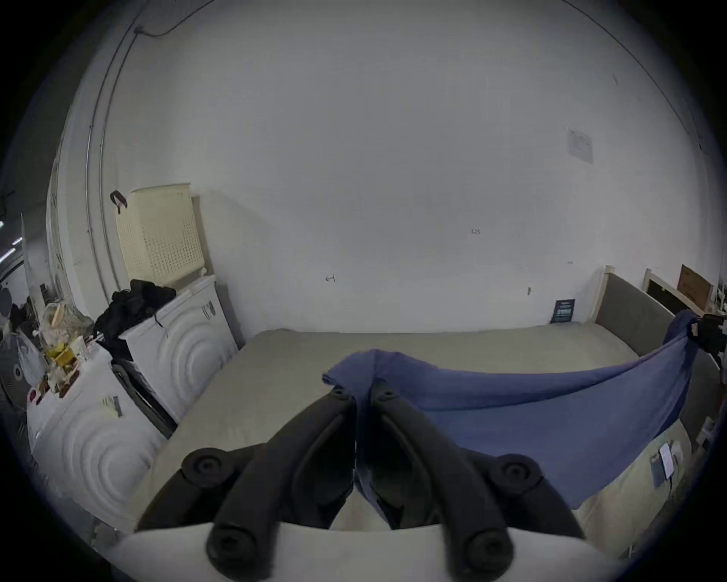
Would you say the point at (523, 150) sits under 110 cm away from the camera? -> Yes.
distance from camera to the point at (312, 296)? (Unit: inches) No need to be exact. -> Maybe 40 in.
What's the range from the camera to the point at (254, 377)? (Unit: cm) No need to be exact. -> I'd say 73 cm.
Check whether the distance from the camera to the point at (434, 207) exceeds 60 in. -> No.
